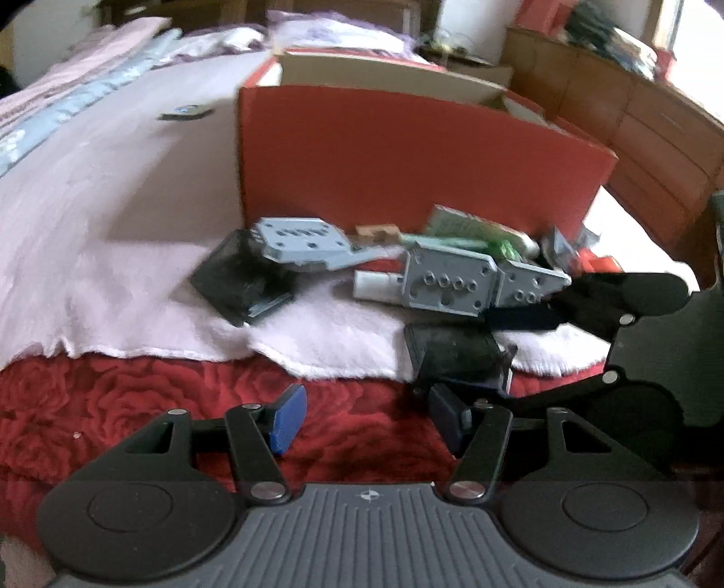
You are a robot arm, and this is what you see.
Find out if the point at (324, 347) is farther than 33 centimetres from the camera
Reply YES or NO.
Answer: NO
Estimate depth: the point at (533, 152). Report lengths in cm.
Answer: 23.2 centimetres
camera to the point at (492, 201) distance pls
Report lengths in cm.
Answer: 26.4 centimetres
